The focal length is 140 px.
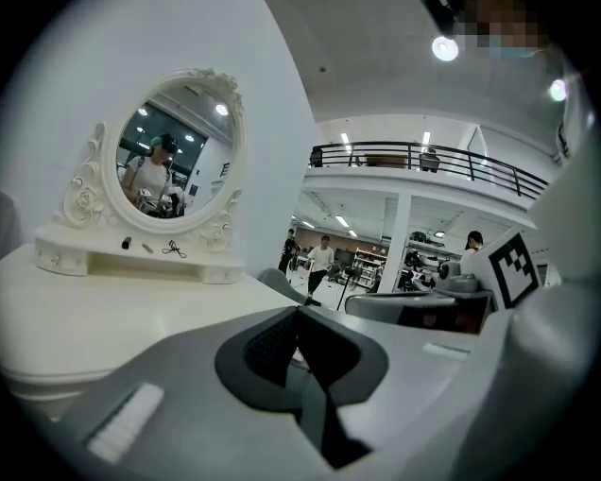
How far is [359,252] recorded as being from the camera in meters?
4.810

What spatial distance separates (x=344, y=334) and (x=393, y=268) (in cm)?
263.9

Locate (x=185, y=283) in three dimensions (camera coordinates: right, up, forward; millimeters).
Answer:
(-395, -152, 404)

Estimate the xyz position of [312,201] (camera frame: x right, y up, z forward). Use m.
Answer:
(0.350, 1.147, 4.116)

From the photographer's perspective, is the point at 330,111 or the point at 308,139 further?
the point at 330,111

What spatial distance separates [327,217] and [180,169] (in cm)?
432.3

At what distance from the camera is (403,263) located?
7.135 feet

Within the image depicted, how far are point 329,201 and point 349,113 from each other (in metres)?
2.527

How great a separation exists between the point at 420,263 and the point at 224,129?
10.017ft

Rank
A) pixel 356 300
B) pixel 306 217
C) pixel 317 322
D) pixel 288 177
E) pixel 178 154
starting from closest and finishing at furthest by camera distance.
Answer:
pixel 317 322 → pixel 356 300 → pixel 178 154 → pixel 288 177 → pixel 306 217

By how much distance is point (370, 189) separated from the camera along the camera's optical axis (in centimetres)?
261.0

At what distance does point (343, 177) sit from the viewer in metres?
2.946

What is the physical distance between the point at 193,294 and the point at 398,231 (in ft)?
9.124

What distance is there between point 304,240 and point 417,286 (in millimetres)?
3669

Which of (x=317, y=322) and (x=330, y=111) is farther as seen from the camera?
(x=330, y=111)

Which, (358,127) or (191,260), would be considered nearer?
(191,260)

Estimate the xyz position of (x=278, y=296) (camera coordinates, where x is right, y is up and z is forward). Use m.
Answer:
(-0.101, -0.255, 0.622)

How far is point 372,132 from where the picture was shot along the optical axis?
314.1 cm

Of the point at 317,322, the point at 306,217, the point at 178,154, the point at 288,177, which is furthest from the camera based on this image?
the point at 306,217

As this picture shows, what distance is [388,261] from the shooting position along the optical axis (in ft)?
7.312

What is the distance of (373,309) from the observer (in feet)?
0.363

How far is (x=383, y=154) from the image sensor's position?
2661 millimetres

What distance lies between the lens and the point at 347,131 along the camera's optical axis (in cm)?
343.1
